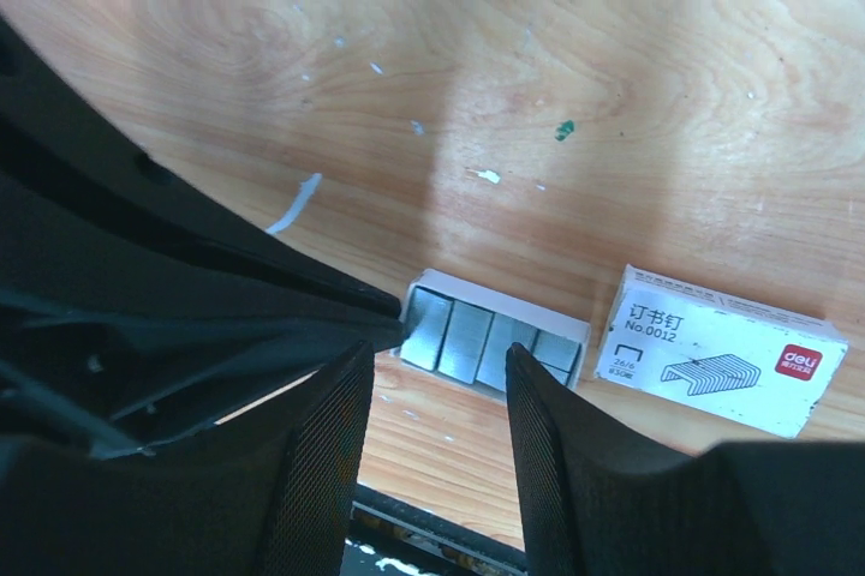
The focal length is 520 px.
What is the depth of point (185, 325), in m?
0.108
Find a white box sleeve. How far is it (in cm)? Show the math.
Location: (723, 352)
Opposite edges: (609, 323), (828, 386)
Apparent size = √((828 − 609)² + (386 − 323)²) = 228 px
Real size ≈ 5.5 cm
Depth = focal length × real size / apparent size = 520 × 5.5 / 228 = 12.5 cm
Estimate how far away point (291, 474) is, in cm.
7.4
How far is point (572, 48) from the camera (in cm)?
13.6
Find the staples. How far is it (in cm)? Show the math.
Location: (473, 337)
Opposite edges: (445, 337), (483, 347)
Apparent size = √((483 − 445)² + (347 − 337)²) = 39 px
Real size ≈ 1.2 cm
Depth = focal length × real size / apparent size = 520 × 1.2 / 39 = 16.0 cm
